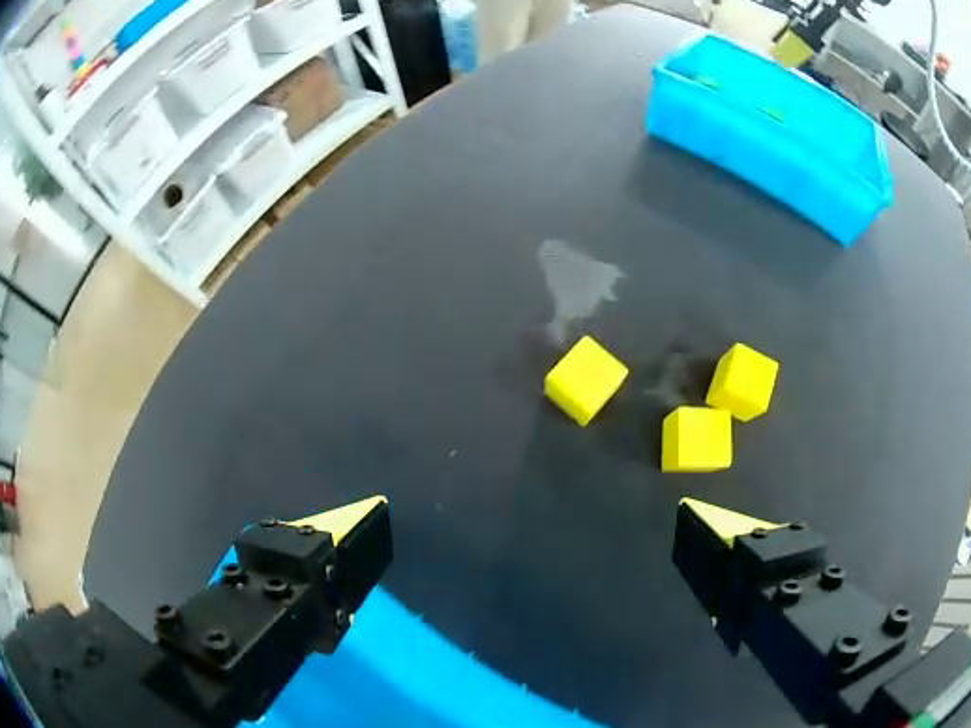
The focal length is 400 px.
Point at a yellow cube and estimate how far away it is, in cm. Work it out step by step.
Location: (582, 381)
Edge pixels: (560, 359), (608, 401)
Apparent size = sqrt((608 - 560)^2 + (401 - 359)^2) = 64 px
True size ≈ 3.2 cm
Distance from the camera = focal length * true size / apparent size = 400 * 3.2 / 64 = 20.0 cm
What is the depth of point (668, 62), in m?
0.25
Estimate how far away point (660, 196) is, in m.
0.28
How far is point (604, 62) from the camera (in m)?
0.37
